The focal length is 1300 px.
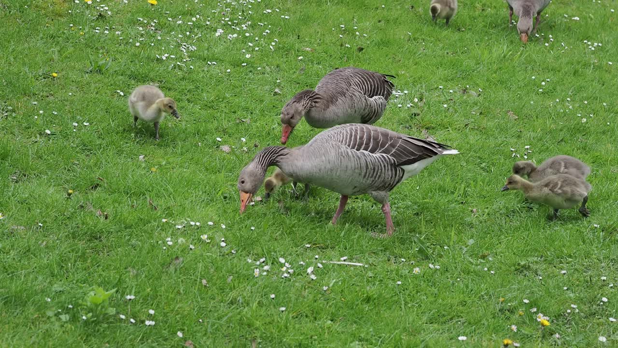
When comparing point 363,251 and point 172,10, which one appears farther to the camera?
point 172,10

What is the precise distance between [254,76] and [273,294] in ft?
30.0

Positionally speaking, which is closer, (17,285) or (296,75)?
(17,285)

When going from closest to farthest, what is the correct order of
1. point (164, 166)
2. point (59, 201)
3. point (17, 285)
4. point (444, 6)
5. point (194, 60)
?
point (17, 285) → point (59, 201) → point (164, 166) → point (194, 60) → point (444, 6)

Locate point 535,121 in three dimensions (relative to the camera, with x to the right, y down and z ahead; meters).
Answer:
(3.27, -0.77, 18.80)

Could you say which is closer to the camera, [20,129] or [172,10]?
[20,129]

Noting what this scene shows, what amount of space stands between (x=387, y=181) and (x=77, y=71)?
668 cm

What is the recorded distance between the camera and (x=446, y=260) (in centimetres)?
1243

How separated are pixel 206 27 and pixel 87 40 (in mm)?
2570

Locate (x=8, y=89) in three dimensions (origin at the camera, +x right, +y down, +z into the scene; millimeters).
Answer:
(-3783, -1062, 16375)

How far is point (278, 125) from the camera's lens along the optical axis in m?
17.2

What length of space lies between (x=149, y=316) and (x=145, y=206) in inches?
122

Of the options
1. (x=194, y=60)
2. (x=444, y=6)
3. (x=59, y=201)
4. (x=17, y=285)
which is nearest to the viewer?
(x=17, y=285)

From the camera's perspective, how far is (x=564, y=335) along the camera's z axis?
10.8m

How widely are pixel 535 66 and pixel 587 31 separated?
11.4ft

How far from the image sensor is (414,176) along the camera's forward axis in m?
15.5

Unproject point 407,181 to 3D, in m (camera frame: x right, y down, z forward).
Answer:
(1.17, 0.09, 15.44)

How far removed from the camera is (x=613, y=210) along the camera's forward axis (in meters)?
14.5

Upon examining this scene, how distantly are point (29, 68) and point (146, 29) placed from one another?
11.4 ft

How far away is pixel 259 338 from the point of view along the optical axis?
9.85m

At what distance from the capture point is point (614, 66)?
22.7 meters

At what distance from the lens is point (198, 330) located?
9766mm

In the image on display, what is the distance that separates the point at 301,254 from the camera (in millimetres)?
12117
